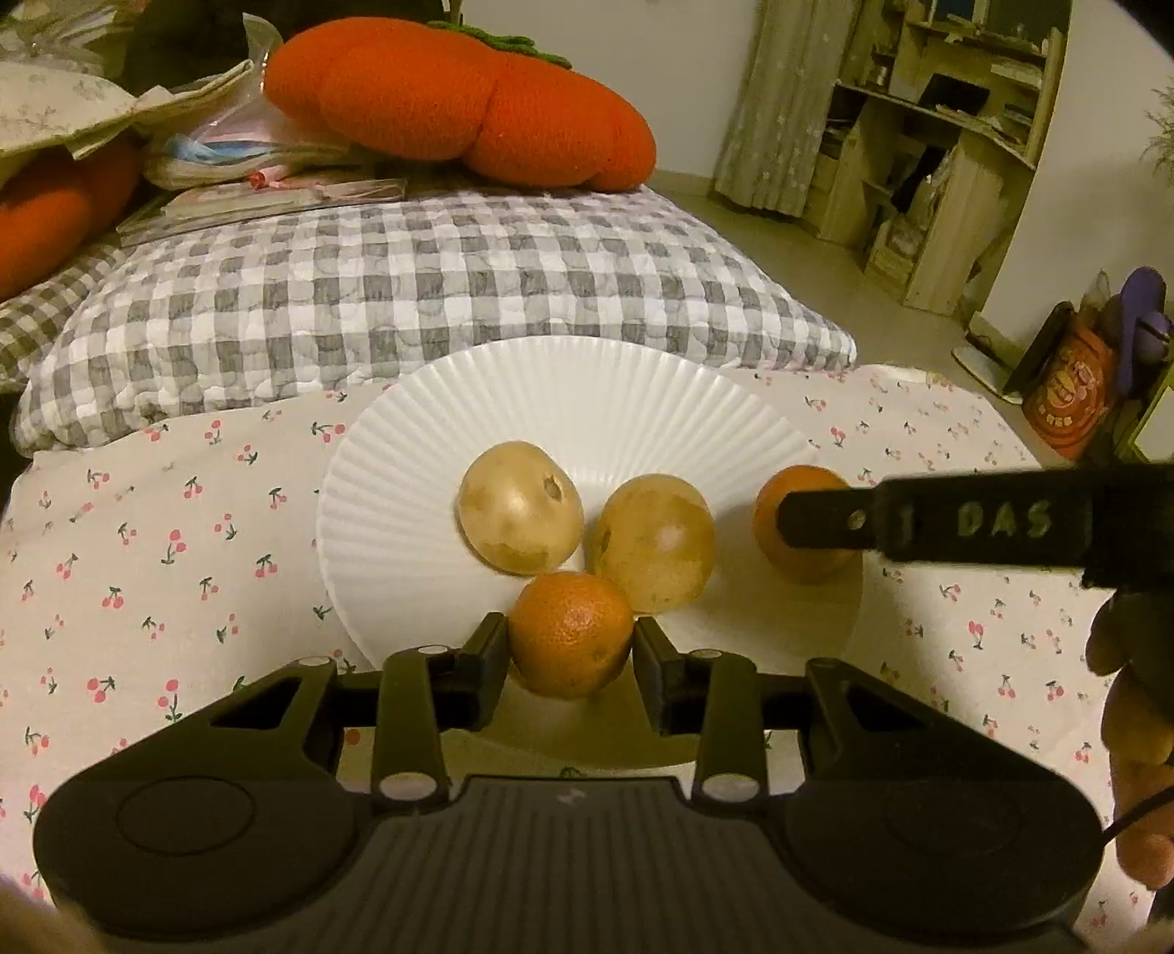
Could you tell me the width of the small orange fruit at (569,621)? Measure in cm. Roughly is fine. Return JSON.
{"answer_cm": 3}
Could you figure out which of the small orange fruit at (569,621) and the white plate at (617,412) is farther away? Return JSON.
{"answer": "white plate"}
